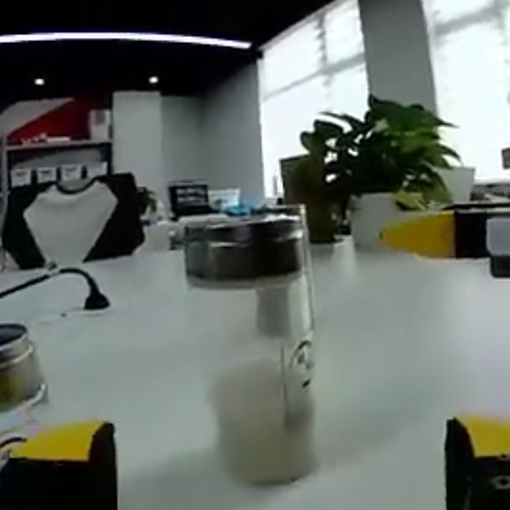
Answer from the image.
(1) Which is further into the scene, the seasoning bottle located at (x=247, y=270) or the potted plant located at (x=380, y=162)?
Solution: The potted plant
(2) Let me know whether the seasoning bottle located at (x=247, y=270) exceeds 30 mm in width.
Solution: Yes
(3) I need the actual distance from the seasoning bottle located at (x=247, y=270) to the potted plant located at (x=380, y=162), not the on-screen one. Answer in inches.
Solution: ~31.7 in
